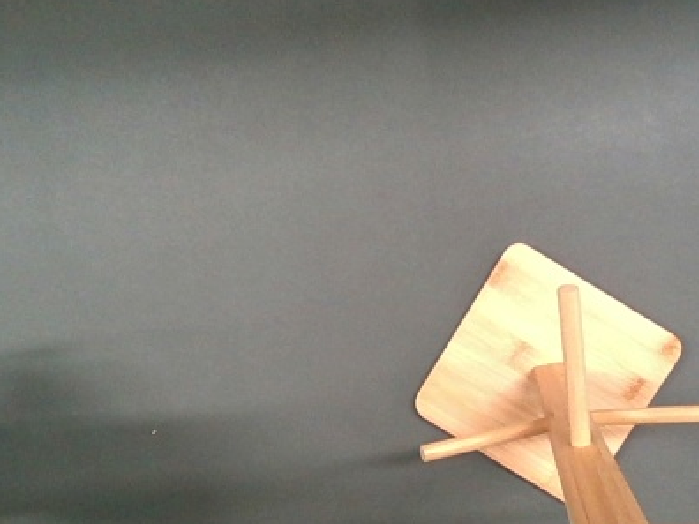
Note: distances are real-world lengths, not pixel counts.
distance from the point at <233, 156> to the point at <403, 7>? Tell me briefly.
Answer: 18.1 cm or so.
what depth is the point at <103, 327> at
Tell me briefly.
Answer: That's 61.1 cm.
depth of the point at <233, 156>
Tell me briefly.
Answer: Around 58.5 cm.
